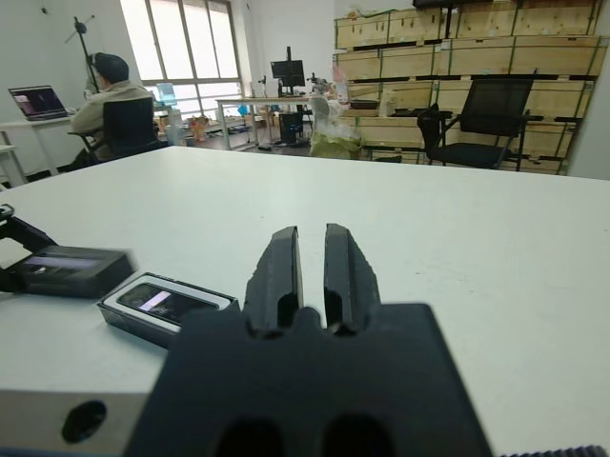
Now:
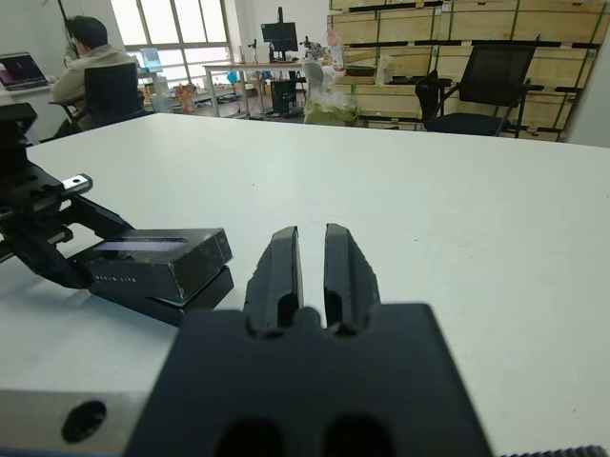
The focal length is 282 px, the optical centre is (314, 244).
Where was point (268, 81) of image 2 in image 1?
[276, 113]
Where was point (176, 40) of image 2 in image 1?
[191, 76]
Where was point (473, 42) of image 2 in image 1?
[472, 76]
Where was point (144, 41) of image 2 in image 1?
[160, 76]
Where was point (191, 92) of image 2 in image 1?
[203, 124]
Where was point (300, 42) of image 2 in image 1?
[307, 78]
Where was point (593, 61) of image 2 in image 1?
[591, 92]
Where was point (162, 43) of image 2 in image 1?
[177, 78]
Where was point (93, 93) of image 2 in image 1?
[111, 125]
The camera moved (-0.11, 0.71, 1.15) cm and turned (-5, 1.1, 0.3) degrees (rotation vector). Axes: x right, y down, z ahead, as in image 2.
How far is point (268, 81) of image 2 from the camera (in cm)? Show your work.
Match in image 1: (276, 113)
Lens distortion: small
Corrected for the turn = (276, 113) rotated by (5, -1.1, -0.3) degrees = (268, 82)
Shift in y = 82 - 81 = 1 px, too small to triangulate
Estimated depth ≈ 378.5 cm
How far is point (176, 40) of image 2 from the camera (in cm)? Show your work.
Match in image 1: (191, 76)
Lens distortion: small
Corrected for the turn = (191, 76) rotated by (5, -1.1, -0.3) degrees = (176, 40)
Shift in x = 176 - 176 = 0 px, too small to triangulate
Estimated depth ≈ 372.9 cm
